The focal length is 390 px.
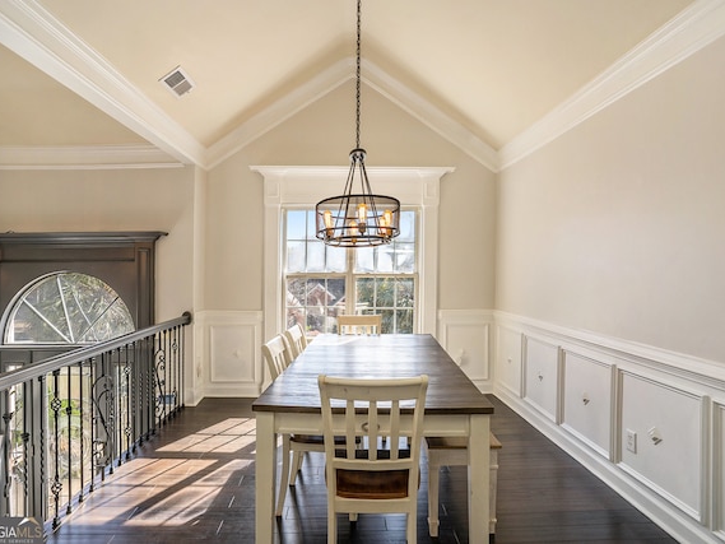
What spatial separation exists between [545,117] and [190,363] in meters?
4.05

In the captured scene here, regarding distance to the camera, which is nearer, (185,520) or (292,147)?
(185,520)

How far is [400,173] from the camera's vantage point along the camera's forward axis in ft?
14.0

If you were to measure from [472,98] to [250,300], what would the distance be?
120 inches

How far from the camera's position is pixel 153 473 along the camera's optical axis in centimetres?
267

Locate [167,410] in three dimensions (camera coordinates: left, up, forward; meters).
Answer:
(1.95, -1.39, 3.97)

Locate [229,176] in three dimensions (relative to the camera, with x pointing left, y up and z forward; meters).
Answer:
(1.43, 1.04, 4.28)

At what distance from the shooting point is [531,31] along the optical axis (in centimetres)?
257

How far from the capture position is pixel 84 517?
218cm

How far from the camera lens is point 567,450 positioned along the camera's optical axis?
116 inches

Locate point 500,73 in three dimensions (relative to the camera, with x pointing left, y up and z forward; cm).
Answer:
(-110, 159, 311)

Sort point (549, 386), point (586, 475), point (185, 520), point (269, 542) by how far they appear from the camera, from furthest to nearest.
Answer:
point (549, 386)
point (586, 475)
point (185, 520)
point (269, 542)

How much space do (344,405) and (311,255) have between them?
110 inches

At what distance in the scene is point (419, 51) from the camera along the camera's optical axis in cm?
341

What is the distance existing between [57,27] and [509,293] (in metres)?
3.99

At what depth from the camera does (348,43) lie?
3.80 m

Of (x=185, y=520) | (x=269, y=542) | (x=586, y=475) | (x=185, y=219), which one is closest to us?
(x=269, y=542)

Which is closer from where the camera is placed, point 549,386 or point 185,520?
point 185,520

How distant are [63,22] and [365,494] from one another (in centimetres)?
284

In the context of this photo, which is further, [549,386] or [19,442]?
[19,442]

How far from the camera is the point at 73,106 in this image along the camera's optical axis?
3.57 metres

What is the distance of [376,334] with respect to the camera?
369cm

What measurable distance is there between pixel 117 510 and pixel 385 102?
412 centimetres
